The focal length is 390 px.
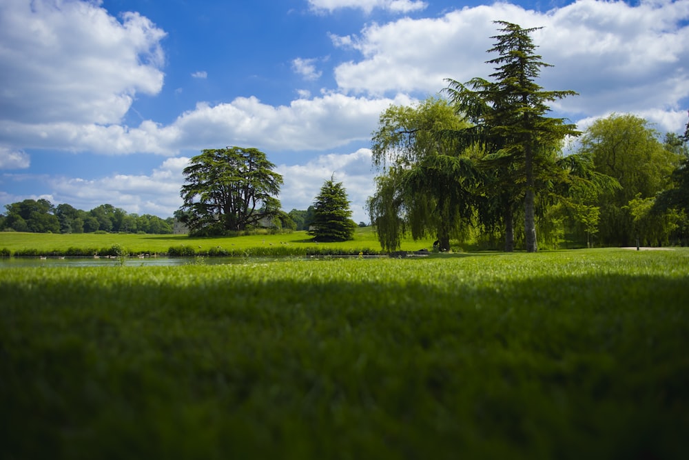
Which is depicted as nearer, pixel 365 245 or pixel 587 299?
pixel 587 299

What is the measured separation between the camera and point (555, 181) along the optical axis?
23969mm

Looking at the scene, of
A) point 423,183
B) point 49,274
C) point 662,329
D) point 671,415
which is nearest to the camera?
point 671,415

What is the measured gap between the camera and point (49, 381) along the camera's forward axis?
80.1 inches

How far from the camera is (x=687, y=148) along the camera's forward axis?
44.4m

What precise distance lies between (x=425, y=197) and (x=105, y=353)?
2216 cm

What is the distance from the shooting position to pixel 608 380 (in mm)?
2078

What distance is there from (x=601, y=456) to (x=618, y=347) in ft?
4.80

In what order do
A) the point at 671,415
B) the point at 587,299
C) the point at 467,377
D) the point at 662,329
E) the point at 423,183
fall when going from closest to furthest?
the point at 671,415
the point at 467,377
the point at 662,329
the point at 587,299
the point at 423,183

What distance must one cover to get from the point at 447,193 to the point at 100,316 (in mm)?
21684

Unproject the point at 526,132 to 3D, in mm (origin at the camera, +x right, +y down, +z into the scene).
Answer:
(9541, -5086, 20672)

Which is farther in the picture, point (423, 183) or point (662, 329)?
point (423, 183)

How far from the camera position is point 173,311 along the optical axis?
3.63 m

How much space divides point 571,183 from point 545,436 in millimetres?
24153

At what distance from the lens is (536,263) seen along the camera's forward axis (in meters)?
10.6

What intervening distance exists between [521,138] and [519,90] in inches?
102

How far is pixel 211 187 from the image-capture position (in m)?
57.4

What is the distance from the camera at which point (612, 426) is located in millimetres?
1524

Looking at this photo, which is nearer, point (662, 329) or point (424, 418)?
point (424, 418)

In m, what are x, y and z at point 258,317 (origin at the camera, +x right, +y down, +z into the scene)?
(-0.74, 0.75, 3.38)

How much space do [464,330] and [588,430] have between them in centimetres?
139

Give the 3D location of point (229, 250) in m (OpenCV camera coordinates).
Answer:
(-10.53, 1.82, 36.03)

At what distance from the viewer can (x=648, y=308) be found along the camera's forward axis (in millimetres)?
3750
